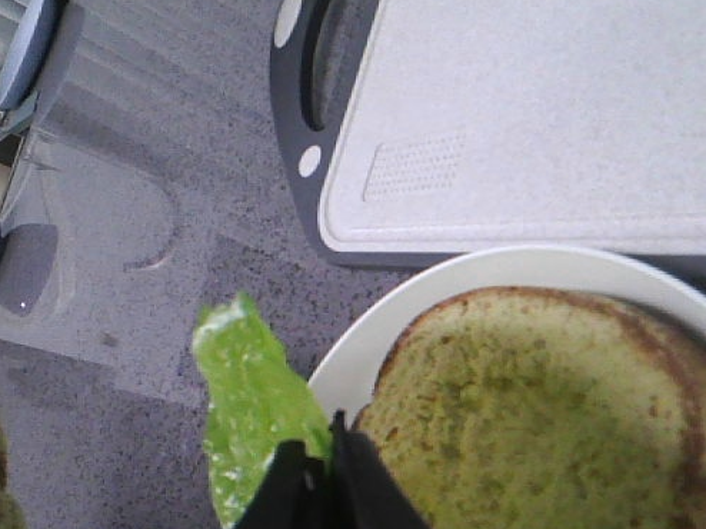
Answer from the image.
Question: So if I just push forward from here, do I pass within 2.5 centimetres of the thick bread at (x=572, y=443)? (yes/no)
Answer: no

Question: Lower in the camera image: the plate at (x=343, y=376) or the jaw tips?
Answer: the jaw tips

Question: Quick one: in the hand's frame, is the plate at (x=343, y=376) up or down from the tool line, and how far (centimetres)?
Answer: 3.9 down

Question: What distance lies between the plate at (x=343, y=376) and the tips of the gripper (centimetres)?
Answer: 12.7

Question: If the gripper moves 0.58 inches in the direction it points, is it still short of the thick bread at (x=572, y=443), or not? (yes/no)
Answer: yes

